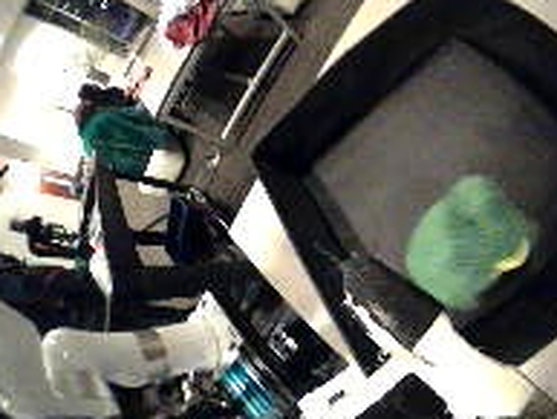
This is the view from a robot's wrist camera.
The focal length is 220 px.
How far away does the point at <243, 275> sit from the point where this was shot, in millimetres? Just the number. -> 823
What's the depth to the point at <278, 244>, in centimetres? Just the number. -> 42.5
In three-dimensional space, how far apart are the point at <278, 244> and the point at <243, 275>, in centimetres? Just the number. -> 46.0
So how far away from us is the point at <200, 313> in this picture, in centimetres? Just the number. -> 44.7
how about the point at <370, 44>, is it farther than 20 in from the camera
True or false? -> False.
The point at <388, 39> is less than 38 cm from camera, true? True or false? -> True.
